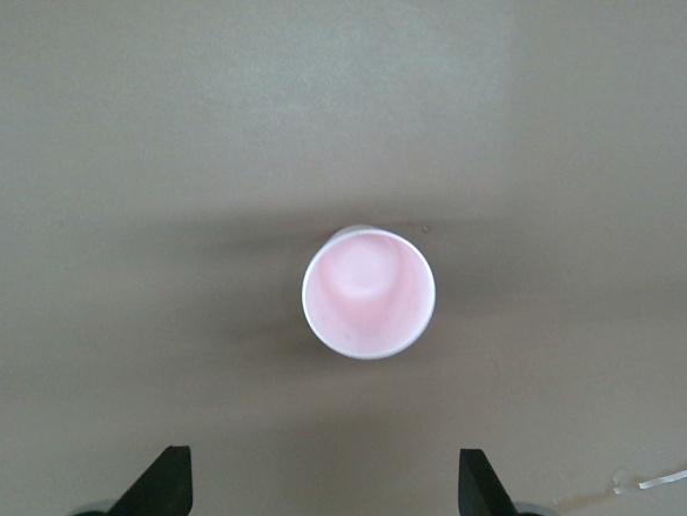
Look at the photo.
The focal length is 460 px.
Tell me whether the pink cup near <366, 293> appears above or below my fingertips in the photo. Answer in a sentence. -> The pink cup near <366, 293> appears above the fingertips in the photo.
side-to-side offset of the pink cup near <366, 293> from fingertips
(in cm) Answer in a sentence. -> For the fingers to line up with the pink cup near <366, 293>, the hand should shift 1.8 centimetres right.
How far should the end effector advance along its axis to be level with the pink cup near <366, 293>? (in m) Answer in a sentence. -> Along where the gripper points, the separation between its tips and the pink cup near <366, 293> is 0.174 metres.
